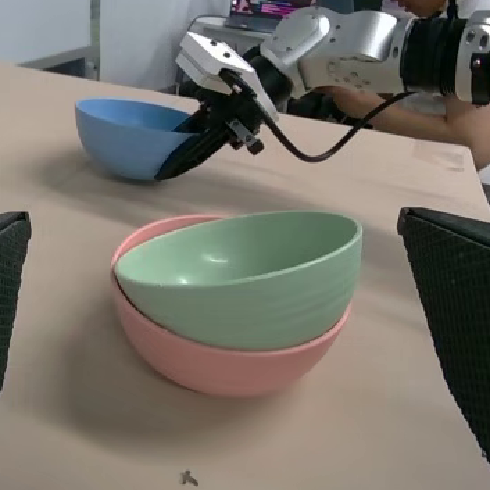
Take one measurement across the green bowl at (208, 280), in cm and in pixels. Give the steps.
Real size ≈ 11.2 cm
Edge pixels: (118, 280), (356, 280)
Size in pixels = 356 - 118 = 238 px
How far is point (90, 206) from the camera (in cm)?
46.6
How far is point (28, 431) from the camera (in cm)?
25.7
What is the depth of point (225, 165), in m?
0.558
